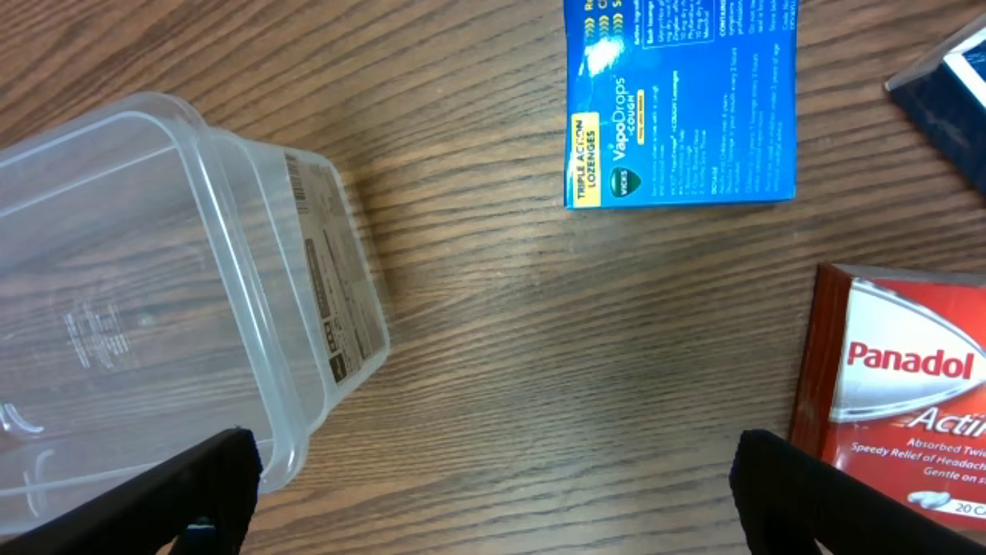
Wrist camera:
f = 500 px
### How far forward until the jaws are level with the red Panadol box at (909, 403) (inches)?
2.7 inches

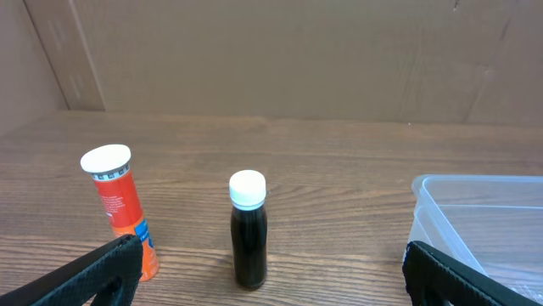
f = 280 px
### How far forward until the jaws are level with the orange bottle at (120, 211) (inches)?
4.1 inches

